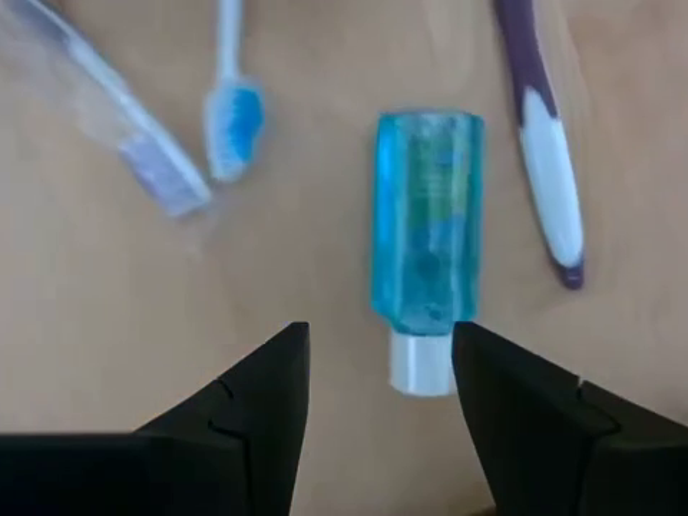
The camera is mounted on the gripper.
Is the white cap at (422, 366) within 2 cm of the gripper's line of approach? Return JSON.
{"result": false}
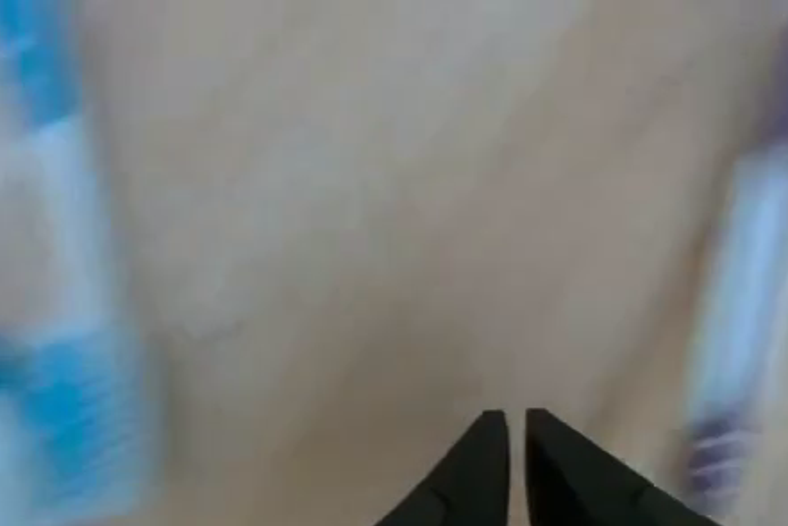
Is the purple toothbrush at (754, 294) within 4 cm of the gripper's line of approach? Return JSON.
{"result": false}
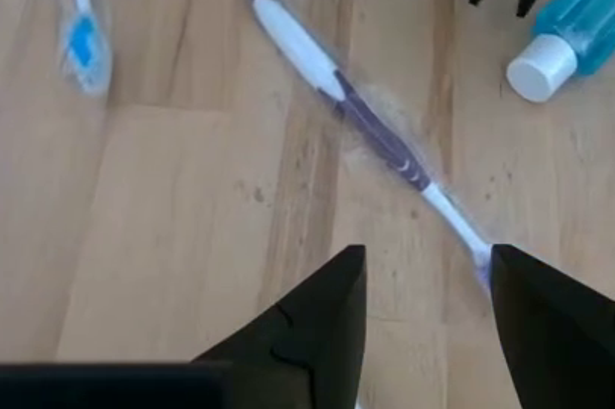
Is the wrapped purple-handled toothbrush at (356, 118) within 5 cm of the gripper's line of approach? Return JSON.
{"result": true}
